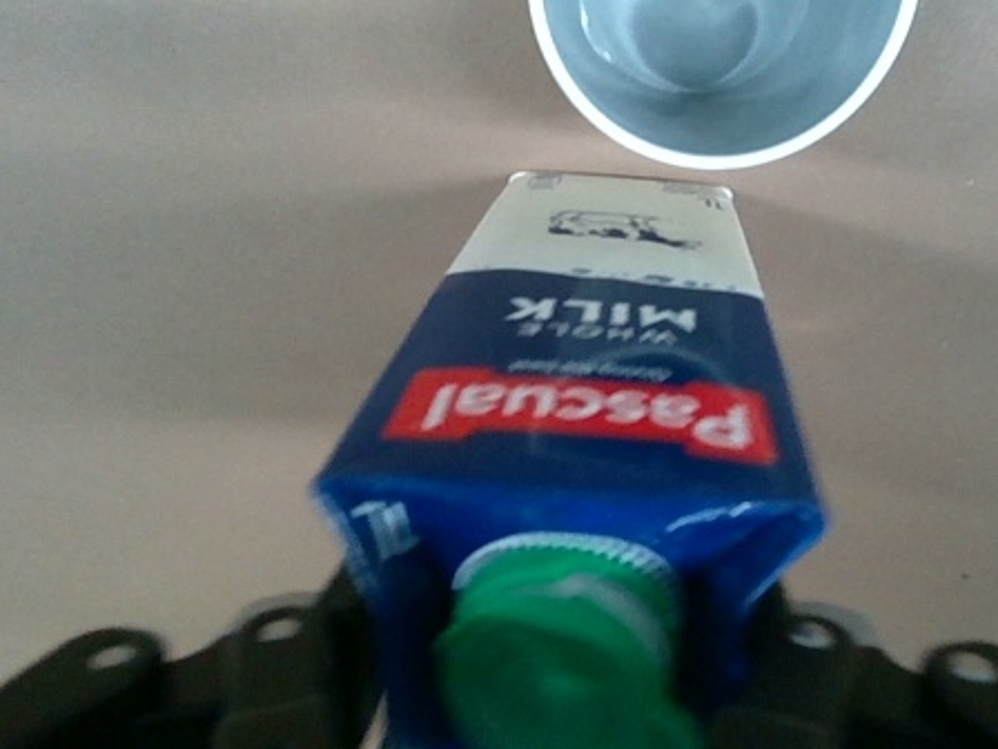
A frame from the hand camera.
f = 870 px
Question: the depth at the milk located at (591, 406)?
1. 0.5 inches 2. 2.4 inches 3. 5.1 inches 4. 1.1 inches
Answer: 3

Question: to point at the milk located at (591, 406) how must the gripper move in left right and up down
1. right: 0.2 inches, down: 1.7 inches 2. right: 0.2 inches, up: 1.7 inches
Answer: 2

